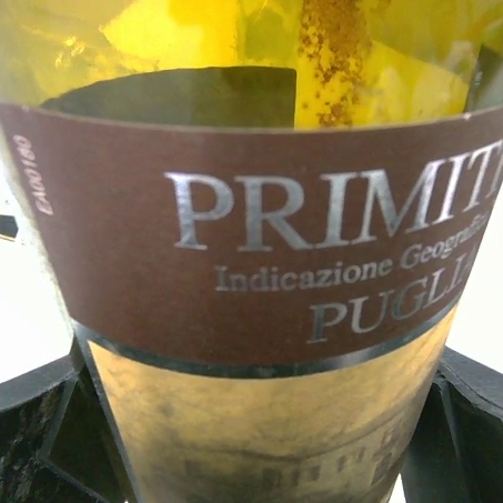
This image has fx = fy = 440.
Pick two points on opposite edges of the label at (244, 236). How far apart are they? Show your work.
True size ~ 6.3 cm
Edges: (43, 240), (482, 233)
Size in the image = sqrt((482 - 43)**2 + (240 - 233)**2) = 439 px
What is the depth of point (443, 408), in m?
0.089
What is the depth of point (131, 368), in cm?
6.4
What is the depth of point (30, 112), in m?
0.048
